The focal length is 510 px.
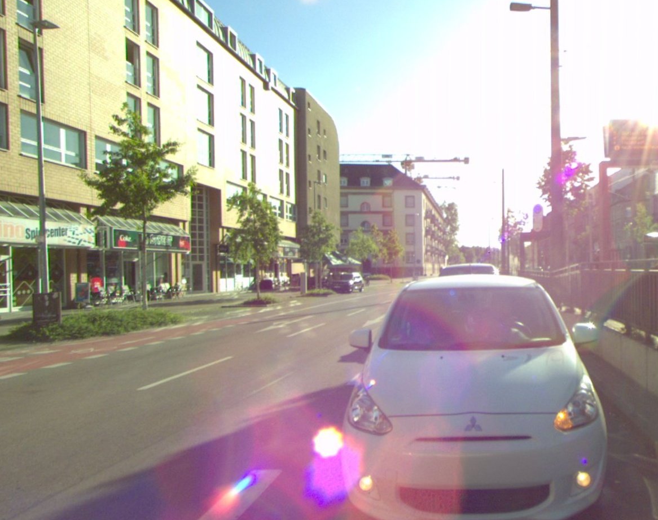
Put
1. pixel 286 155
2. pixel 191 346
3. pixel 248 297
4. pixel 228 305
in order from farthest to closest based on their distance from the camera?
1. pixel 286 155
2. pixel 248 297
3. pixel 228 305
4. pixel 191 346

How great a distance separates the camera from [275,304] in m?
29.0

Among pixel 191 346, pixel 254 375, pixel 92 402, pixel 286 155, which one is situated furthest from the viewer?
pixel 286 155

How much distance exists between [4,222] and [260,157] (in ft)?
80.9

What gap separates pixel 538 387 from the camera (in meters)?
3.03

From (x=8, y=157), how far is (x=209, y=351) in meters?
15.0

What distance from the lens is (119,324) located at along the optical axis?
18.1m

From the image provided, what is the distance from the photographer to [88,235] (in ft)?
86.4

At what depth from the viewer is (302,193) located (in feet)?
178

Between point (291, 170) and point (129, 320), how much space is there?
3515 centimetres

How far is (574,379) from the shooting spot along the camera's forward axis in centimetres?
321

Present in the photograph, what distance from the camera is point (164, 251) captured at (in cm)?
3173

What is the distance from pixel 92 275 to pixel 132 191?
9.49m

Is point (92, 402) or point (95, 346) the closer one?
point (92, 402)

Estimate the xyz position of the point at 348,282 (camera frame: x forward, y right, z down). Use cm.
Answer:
(4136, 202, 177)

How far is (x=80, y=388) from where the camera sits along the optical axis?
9440 mm

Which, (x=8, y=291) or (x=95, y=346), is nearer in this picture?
(x=95, y=346)

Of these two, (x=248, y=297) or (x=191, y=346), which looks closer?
(x=191, y=346)

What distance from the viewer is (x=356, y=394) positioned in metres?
3.39

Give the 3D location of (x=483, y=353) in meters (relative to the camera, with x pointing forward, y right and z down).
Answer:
(4.37, 1.39, 0.83)

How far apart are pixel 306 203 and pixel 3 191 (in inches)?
1294

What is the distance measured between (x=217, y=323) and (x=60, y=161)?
35.6 ft

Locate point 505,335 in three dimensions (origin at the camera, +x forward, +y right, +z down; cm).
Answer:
(426, 156, 66)
